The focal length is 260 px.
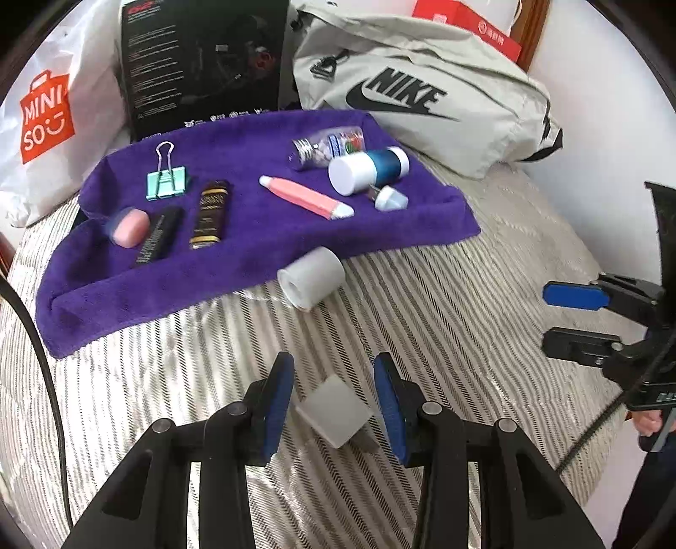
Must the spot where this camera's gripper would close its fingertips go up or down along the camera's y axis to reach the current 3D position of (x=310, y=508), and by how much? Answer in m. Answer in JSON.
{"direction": "down", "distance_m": 0.078}

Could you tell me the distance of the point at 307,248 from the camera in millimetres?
160

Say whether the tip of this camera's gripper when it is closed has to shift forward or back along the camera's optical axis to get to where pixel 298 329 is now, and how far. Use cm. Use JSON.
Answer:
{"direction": "forward", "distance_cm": 2.7}

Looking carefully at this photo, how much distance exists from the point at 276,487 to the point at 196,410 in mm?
61

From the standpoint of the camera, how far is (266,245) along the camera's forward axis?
14.3cm

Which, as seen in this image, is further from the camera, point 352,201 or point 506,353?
point 352,201

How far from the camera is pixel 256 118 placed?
241mm

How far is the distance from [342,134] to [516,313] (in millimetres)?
239

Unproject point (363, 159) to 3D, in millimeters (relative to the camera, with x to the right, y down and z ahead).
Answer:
(25, -115, 201)

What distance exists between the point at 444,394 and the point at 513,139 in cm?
31.9

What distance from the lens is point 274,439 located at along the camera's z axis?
2.93 inches

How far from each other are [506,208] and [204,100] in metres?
0.428

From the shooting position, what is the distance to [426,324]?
6.76 inches

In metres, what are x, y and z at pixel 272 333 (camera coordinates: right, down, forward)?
(-0.037, 0.024, 0.153)

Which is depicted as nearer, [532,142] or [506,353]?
[506,353]

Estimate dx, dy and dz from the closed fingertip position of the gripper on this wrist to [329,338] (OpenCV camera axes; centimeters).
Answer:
(-0.2, -0.7, 2.6)

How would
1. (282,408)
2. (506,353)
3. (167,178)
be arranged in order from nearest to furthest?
(282,408), (506,353), (167,178)

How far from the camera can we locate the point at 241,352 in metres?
0.144

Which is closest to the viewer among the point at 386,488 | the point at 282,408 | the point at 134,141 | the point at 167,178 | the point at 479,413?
the point at 282,408

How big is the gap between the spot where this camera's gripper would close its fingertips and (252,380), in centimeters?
4.8

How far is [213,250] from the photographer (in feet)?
0.436

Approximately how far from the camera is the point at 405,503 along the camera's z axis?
4.19 inches

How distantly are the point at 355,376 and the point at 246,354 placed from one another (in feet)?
0.214

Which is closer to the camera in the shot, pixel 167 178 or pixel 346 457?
pixel 346 457

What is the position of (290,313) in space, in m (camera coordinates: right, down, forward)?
(-0.027, 0.013, 0.162)

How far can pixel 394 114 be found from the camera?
263mm

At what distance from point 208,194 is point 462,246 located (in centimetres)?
22.9
